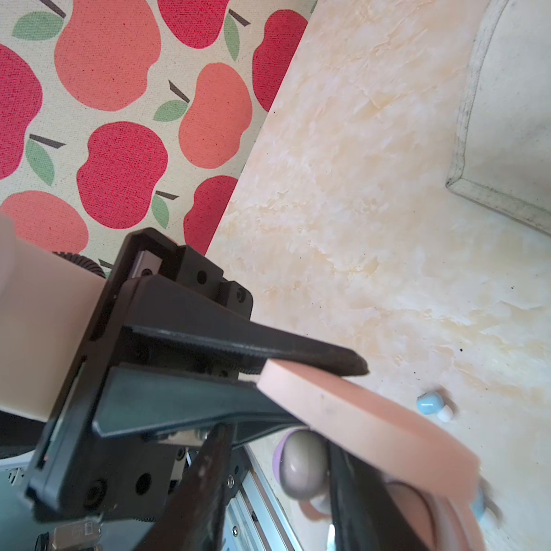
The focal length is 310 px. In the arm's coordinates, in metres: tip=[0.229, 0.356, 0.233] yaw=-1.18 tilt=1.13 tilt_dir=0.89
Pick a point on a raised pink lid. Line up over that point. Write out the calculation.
Raised pink lid: at (382, 430)
Where the gripper would land: (278, 441)
Gap right in the picture: about 0.041 m
Gap up in the picture: about 0.003 m
Picture right, in the arm's axes = (cos(yaw), sin(yaw)) = (cos(-1.18), sin(-1.18)) = (0.381, -0.925)
Picture up, in the arm's axes = (-sin(yaw), cos(yaw)) = (0.925, 0.381)
Move = gap right * picture right + gap up * picture up = 0.041 * (0.381, -0.925) + 0.003 * (0.925, 0.381) = (0.018, -0.037) m
Target = tip + move = (0.229, 0.356) + (0.018, -0.037) = (0.247, 0.319) m
Distance to move = sqrt(0.018^2 + (-0.037)^2) = 0.041 m
Lined up to begin with (within 0.02 m)? 0.041 >= 0.02, so no
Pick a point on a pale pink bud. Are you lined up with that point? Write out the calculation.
Pale pink bud: at (301, 464)
Where the gripper would land: (278, 441)
Gap right in the picture: about 0.011 m
Gap up in the picture: about -0.005 m
Picture right, in the arm's axes = (cos(yaw), sin(yaw)) = (cos(-1.18), sin(-1.18)) = (0.381, -0.925)
Picture up, in the arm's axes = (-sin(yaw), cos(yaw)) = (0.925, 0.381)
Move = gap right * picture right + gap up * picture up = 0.011 * (0.381, -0.925) + (-0.005) * (0.925, 0.381) = (0.000, -0.012) m
Target = tip + move = (0.229, 0.356) + (0.000, -0.012) = (0.229, 0.344) m
Distance to move = sqrt(0.000^2 + (-0.012)^2) = 0.012 m
Lined up (within 0.02 m)? 0.012 < 0.02, so yes
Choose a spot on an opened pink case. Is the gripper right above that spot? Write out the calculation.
Opened pink case: at (453, 520)
Where the gripper would land: (278, 441)
Gap right in the picture: about 0.043 m
Gap up in the picture: about -0.014 m
Picture right, in the arm's axes = (cos(yaw), sin(yaw)) = (cos(-1.18), sin(-1.18)) = (0.381, -0.925)
Picture up, in the arm's axes = (-sin(yaw), cos(yaw)) = (0.925, 0.381)
Move = gap right * picture right + gap up * picture up = 0.043 * (0.381, -0.925) + (-0.014) * (0.925, 0.381) = (0.003, -0.045) m
Target = tip + move = (0.229, 0.356) + (0.003, -0.045) = (0.232, 0.311) m
Distance to move = sqrt(0.003^2 + (-0.045)^2) = 0.045 m
Lined up (within 0.02 m)? 0.045 >= 0.02, so no
